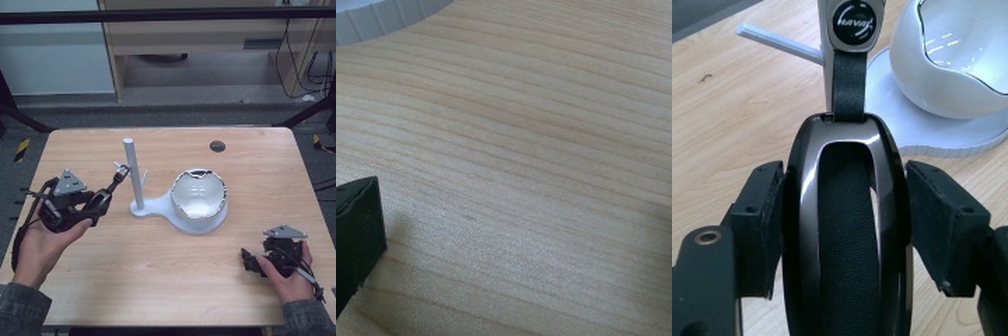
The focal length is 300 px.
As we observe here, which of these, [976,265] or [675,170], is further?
[675,170]

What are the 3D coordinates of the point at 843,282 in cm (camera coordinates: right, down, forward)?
(0.1, 3.3, 8.9)

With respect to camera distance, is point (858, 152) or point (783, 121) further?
point (783, 121)

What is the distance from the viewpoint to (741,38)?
41.1 centimetres

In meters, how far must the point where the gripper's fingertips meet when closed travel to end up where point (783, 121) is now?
0.237

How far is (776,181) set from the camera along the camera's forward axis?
0.093 metres

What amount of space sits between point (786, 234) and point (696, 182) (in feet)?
0.777

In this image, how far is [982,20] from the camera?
0.314 m

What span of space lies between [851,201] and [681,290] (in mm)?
57

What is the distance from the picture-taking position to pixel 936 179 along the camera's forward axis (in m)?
0.092

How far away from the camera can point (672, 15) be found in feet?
4.732

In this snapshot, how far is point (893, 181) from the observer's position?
102mm

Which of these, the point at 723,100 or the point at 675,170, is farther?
the point at 723,100

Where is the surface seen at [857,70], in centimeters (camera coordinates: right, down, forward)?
(0.7, -3.9, 12.2)

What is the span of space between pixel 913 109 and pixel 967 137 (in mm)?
59

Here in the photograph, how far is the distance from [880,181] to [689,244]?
0.194 ft

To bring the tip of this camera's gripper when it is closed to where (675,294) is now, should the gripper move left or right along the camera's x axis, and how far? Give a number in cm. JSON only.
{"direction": "left", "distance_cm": 2.8}

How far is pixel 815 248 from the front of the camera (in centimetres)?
9.0

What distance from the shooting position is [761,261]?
73mm

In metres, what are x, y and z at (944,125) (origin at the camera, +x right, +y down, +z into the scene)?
(0.102, -0.042, 0.310)

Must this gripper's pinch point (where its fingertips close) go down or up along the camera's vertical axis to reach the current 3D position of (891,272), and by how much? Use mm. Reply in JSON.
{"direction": "down", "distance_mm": 24}

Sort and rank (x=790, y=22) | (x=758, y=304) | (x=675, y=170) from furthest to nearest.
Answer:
1. (x=790, y=22)
2. (x=675, y=170)
3. (x=758, y=304)

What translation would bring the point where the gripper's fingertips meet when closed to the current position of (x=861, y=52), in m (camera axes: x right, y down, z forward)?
(0.009, -0.053, 0.007)

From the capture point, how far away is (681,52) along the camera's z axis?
398 mm

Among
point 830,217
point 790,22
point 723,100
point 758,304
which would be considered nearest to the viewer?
point 830,217

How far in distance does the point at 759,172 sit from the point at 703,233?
3.0 cm

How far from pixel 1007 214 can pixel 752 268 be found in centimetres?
26.3
